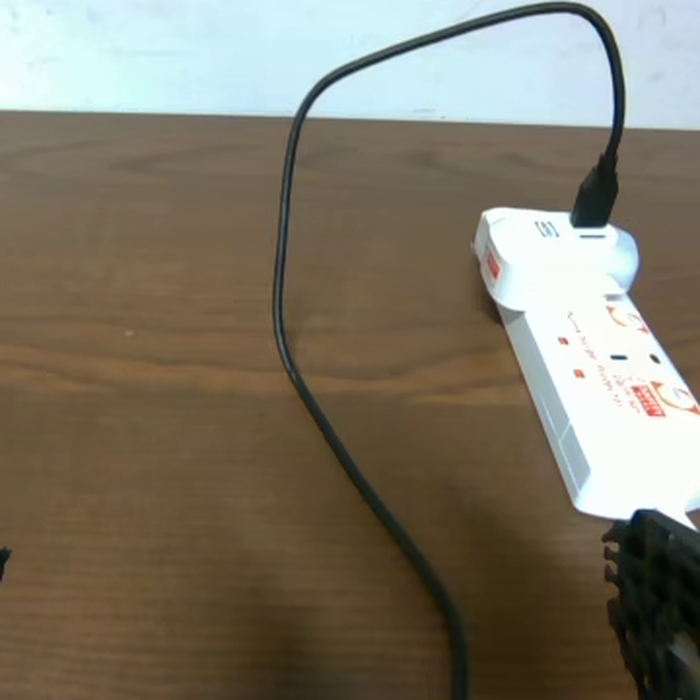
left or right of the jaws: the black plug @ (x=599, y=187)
Hmm, right.
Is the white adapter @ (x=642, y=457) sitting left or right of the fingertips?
From what I can see, right.
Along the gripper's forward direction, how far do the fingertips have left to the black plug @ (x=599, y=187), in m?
0.231m forward.
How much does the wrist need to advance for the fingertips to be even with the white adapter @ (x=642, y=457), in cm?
Close to 12.6cm.
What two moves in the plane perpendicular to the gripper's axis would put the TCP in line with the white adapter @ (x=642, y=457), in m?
It's 0.131m right and 0.064m down in the gripper's frame.
